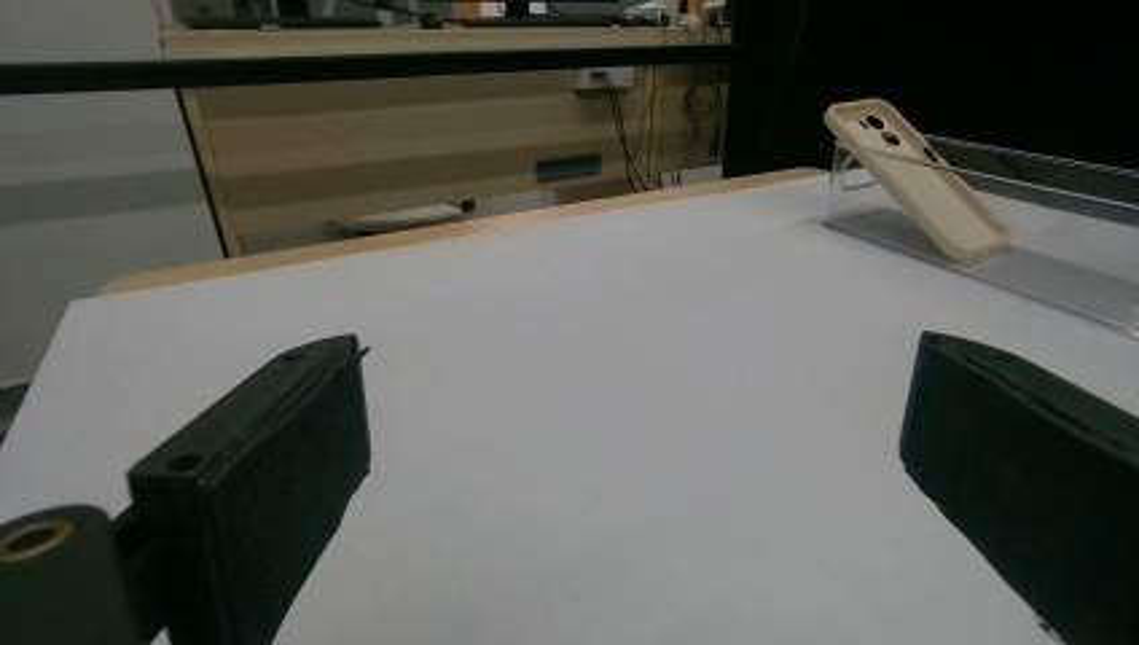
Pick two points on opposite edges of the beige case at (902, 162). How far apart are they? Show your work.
Real size ≈ 16.9 cm
Endpoints: (845, 103), (987, 250)
Size in pixels = √((987 − 845)² + (250 − 103)²) = 204 px
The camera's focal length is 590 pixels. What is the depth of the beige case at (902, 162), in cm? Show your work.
Distance from the camera = focal length × real size / size in pixels = 590 × 16.9 / 204 = 48.9 cm
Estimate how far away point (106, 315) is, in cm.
36.4
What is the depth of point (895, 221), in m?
0.493
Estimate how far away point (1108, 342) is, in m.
0.334
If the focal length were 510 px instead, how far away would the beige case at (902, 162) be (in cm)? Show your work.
Distance from the camera = focal length × real size / size in pixels = 510 × 16.9 / 204 = 42.2 cm
